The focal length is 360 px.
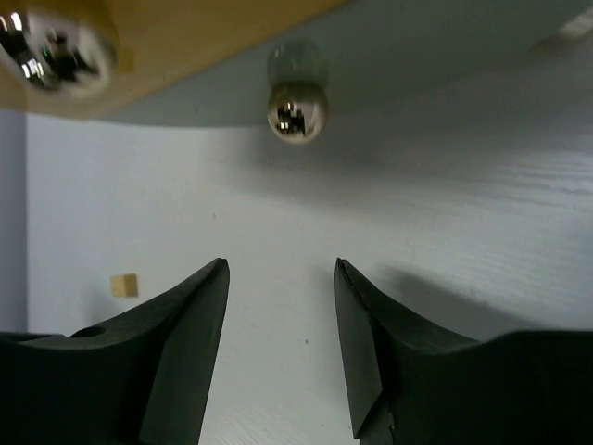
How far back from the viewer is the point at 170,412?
8.3 cm

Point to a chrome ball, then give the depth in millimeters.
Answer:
[296,111], 129 millimeters

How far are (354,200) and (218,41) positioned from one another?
11.2 centimetres

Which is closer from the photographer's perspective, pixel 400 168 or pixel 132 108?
pixel 132 108

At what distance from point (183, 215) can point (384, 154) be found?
0.611ft

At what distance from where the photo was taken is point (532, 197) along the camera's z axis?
0.13 m

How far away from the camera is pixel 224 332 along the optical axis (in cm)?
26.8

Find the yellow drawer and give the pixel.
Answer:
[195,32]

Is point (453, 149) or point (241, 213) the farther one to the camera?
point (241, 213)

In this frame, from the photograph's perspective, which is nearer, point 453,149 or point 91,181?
point 453,149

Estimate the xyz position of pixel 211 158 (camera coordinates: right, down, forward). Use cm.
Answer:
(-6.3, -5.2, 27.0)

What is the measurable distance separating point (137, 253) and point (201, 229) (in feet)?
0.39

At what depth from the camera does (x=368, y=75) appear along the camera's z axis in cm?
13.2

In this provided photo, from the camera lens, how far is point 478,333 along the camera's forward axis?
0.15 metres

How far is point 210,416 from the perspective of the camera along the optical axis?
0.28 metres

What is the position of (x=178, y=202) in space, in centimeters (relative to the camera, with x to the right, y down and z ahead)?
(-10.0, -2.1, 30.5)

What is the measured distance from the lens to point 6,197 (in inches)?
26.22

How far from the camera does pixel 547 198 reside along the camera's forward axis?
0.13 m

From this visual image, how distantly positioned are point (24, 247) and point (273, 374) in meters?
0.70
